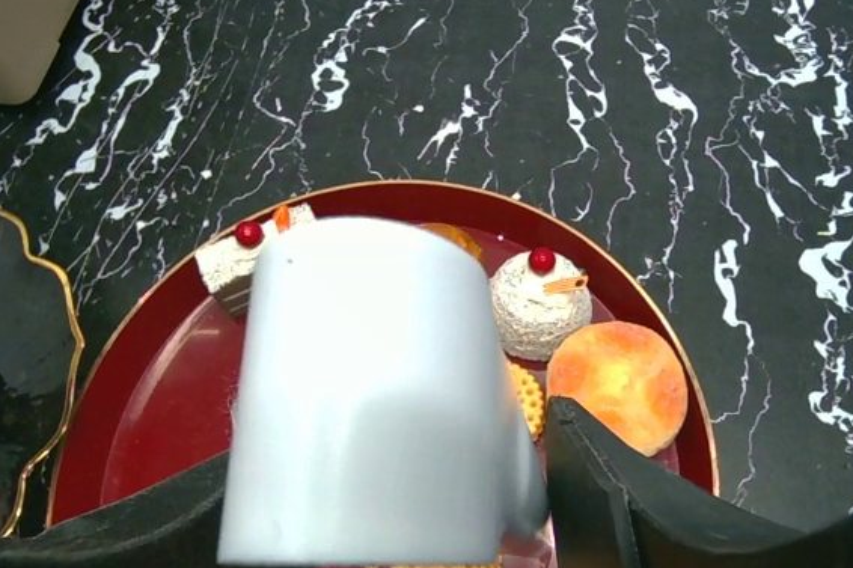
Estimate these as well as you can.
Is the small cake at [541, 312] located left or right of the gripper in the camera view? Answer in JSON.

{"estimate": "right"}

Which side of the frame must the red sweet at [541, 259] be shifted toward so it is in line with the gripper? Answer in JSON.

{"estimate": "left"}

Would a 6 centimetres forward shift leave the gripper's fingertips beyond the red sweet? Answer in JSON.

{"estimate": false}

